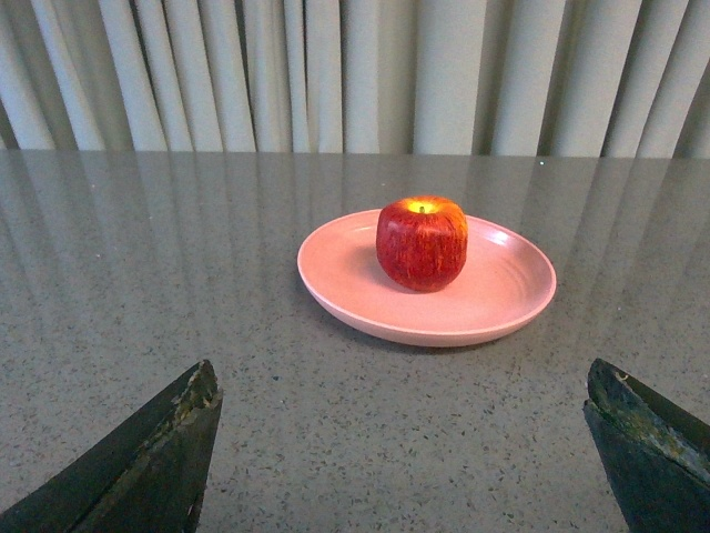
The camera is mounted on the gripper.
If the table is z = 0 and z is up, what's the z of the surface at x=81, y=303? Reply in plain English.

Measured up from the table, the surface at x=81, y=303 is at 0.0 centimetres.

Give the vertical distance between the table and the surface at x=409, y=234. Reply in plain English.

The surface at x=409, y=234 is 5.9 centimetres above the table.

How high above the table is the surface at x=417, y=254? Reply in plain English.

Relative to the table, the height of the surface at x=417, y=254 is 4.6 centimetres.

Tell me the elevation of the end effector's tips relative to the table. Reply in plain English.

The tool tip's height over the table is 11.9 centimetres.

